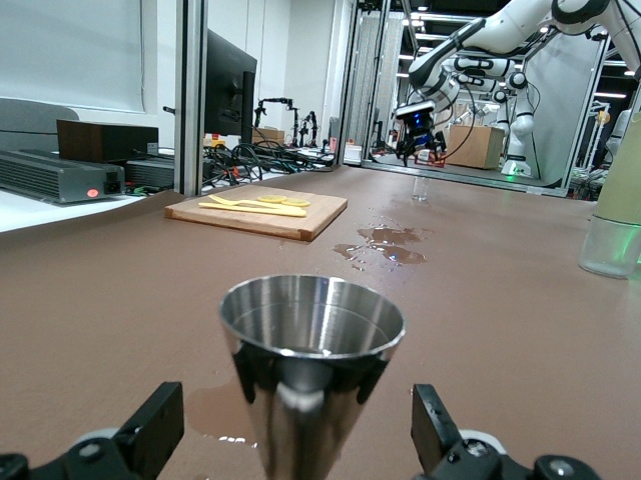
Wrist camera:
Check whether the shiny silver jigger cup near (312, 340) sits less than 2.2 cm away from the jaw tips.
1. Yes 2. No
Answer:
2. No
